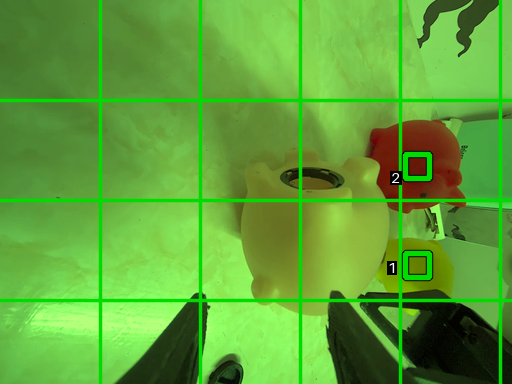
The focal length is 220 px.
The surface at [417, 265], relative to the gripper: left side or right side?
Right
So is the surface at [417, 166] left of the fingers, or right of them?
Right
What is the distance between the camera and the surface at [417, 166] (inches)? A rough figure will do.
About 10 in
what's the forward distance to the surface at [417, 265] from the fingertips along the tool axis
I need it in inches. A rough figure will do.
About 7 in
